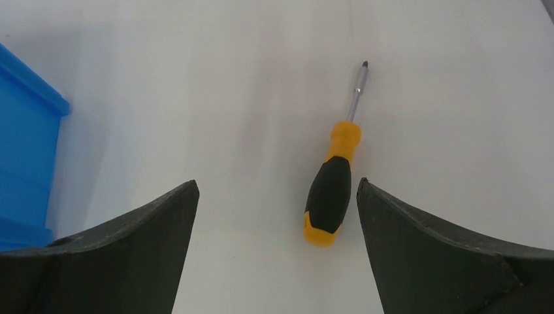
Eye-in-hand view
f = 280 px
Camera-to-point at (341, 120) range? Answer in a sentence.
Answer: The depth is 0.273 m.
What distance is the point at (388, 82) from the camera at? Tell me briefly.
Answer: 0.289 m or so.
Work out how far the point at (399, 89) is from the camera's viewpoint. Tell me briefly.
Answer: 0.285 m from the camera.
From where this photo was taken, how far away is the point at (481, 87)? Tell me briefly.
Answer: About 0.280 m from the camera.
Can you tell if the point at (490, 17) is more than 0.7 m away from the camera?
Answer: No.
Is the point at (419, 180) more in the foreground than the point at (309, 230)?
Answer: No.
